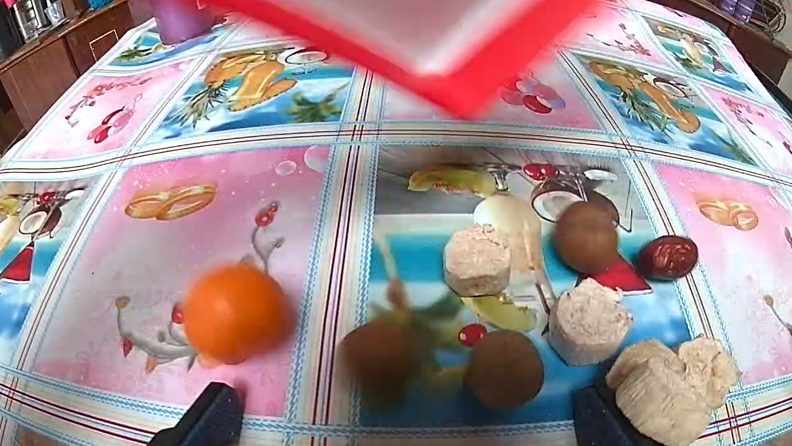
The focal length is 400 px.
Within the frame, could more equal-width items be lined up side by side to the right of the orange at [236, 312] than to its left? yes
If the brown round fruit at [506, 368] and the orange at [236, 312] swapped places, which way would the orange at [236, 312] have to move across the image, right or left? right
